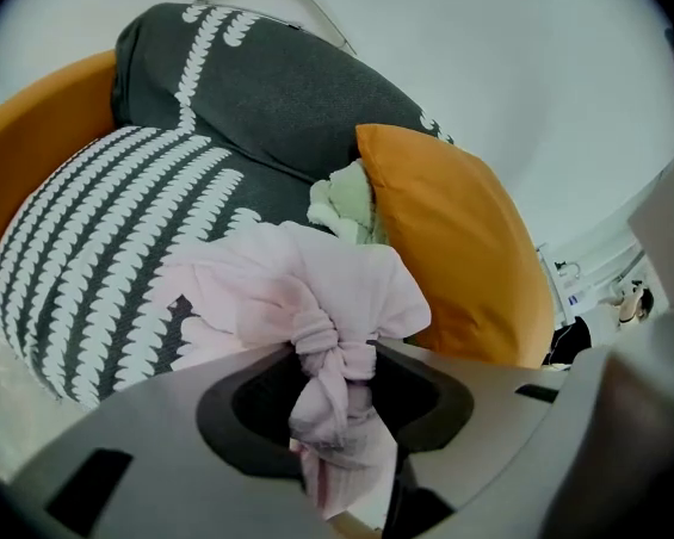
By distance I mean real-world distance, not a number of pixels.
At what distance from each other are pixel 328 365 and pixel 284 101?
0.418 metres

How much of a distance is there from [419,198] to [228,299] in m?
0.238

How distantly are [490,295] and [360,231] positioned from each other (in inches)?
8.19

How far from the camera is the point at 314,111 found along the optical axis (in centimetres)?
27.7

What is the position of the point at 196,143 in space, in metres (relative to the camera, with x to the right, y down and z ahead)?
(-0.299, -0.262, 0.267)

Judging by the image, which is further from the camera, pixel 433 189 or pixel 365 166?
pixel 365 166

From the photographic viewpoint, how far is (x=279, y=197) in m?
0.317

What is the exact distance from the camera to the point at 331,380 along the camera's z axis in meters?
0.082

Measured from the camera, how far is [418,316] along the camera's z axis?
0.102m

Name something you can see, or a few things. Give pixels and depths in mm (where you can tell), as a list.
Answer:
- dark back cushion [271, 82]
- pale green cloth [348, 200]: 299 mm
- orange cushion [447, 237]: 196 mm
- striped seat [91, 237]

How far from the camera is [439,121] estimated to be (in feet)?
1.093

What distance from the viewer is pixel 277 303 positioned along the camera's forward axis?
0.097 meters

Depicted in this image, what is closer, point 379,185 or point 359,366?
point 359,366

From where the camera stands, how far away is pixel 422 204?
21.3 cm

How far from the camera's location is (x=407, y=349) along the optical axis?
8.0 centimetres

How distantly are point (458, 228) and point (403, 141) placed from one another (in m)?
0.160

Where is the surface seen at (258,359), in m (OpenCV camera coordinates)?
(-0.033, 0.039, 0.069)
